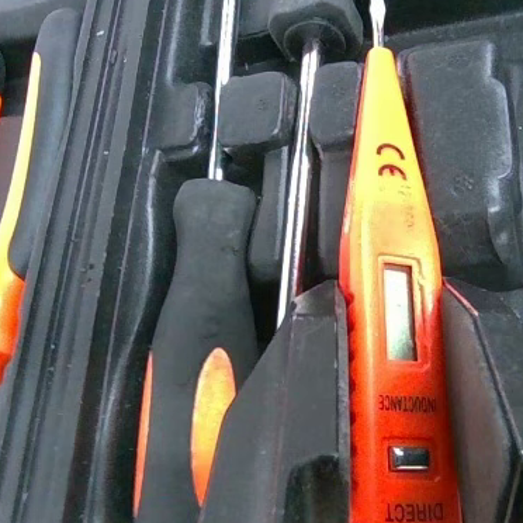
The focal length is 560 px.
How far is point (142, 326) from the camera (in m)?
0.118
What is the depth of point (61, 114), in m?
0.137
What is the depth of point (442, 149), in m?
0.109
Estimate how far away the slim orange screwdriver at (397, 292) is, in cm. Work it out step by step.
Physical span ≈ 1.6 cm
Opposite edges: (344, 295), (440, 291)
Span in pixels = √((440 − 344)² + (295 − 291)²) = 96 px
Distance from the camera = focal length × physical span / span in pixels = 560 × 1.6 / 96 = 9.3 cm
